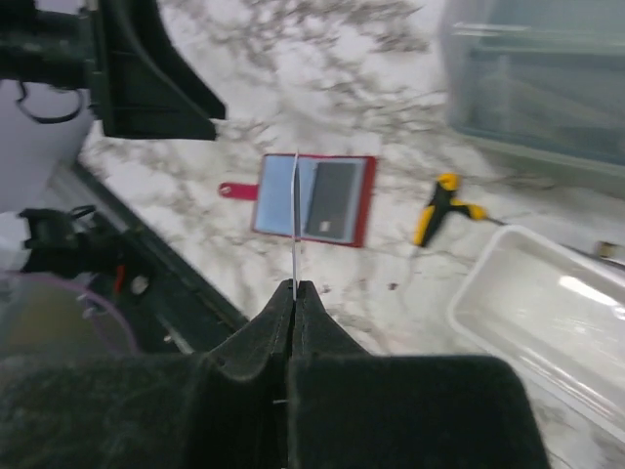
Compared with the jaws, the white tray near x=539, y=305 is off to the right.
In the gripper's forward direction, the gap from the tips to the white tray measures 3 in.
